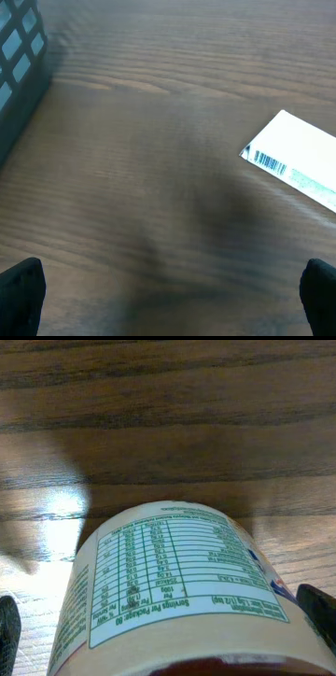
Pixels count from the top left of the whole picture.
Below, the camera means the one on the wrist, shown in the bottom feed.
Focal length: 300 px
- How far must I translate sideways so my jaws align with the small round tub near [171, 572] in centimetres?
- 0.5 cm to the right
